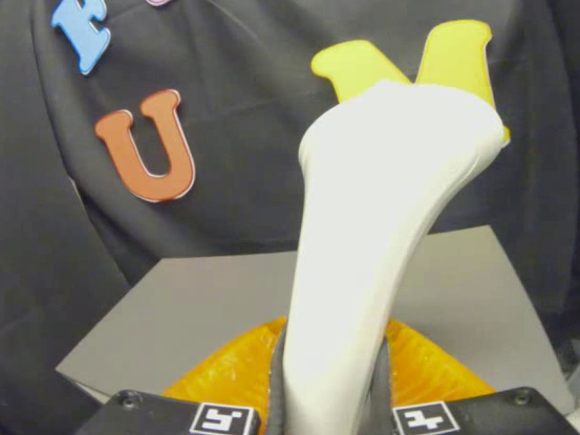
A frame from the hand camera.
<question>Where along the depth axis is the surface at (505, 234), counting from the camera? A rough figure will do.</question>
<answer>67 centimetres</answer>
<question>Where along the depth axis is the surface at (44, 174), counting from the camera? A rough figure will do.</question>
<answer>78 centimetres</answer>
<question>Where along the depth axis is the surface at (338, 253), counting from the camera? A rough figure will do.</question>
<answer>12 centimetres</answer>
